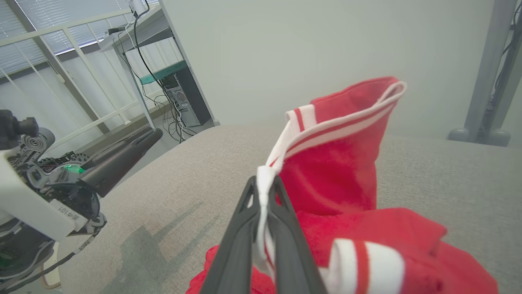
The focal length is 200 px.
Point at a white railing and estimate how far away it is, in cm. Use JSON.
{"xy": [113, 113], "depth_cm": 192.1}
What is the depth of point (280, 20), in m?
0.594
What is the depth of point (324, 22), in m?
0.532
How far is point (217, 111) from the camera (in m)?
1.022
